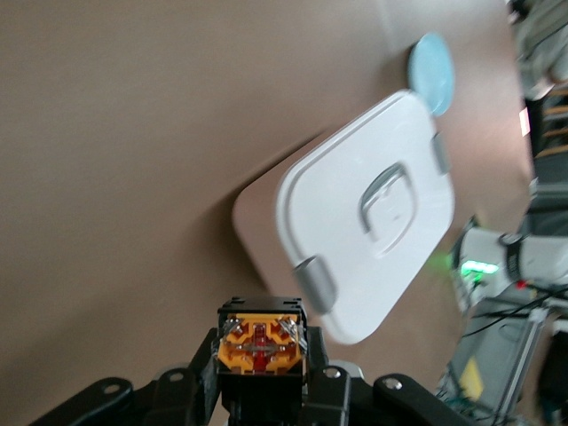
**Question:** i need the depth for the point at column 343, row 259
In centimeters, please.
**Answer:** 38.8

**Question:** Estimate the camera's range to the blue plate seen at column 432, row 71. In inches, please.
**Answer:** 31.0

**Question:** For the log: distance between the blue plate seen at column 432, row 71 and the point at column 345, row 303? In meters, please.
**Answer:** 0.644

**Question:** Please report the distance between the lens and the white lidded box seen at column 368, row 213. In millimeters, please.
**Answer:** 406

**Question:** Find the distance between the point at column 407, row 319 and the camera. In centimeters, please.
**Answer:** 81.0

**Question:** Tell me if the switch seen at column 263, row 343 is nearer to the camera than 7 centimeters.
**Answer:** nope

